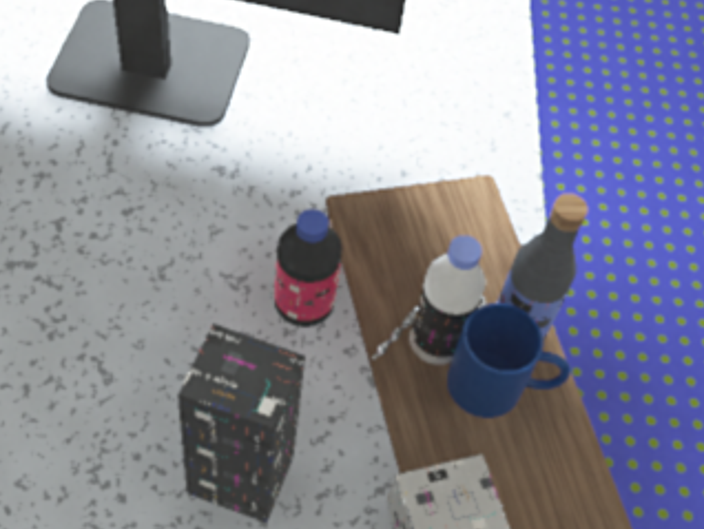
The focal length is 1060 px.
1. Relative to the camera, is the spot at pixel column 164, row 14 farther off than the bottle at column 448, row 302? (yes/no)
Yes
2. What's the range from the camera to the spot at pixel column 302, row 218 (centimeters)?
101 cm
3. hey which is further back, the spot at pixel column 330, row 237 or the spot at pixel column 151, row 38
The spot at pixel column 151, row 38
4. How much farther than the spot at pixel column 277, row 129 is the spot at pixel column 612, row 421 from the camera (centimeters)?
77 cm
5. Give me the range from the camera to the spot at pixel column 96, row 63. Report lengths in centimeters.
127 cm
